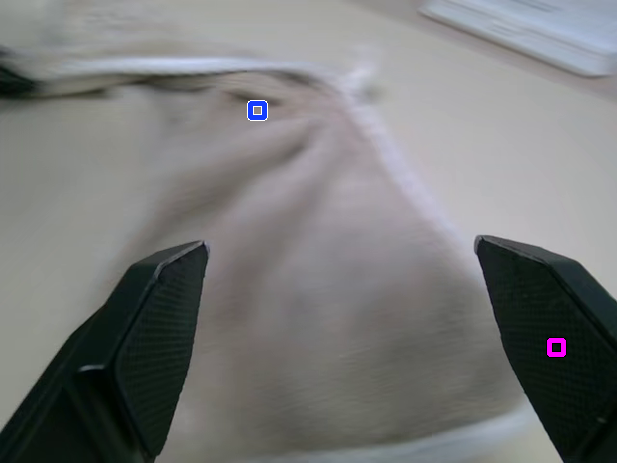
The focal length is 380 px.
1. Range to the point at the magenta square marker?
Its depth is about 6.9 centimetres.
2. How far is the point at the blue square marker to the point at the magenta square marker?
It's about 21.6 centimetres.
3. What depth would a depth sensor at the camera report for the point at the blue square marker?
I'd say 24.5 centimetres.
